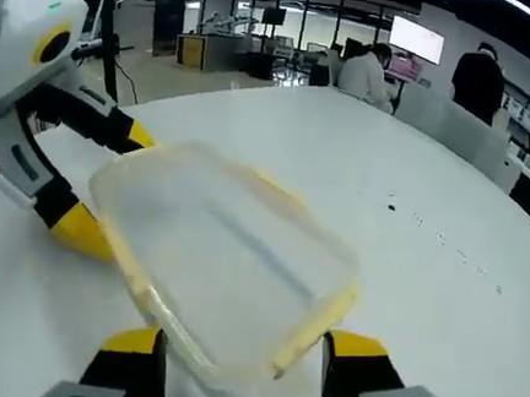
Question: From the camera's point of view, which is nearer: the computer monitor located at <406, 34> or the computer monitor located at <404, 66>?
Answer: computer monitor located at <406, 34>

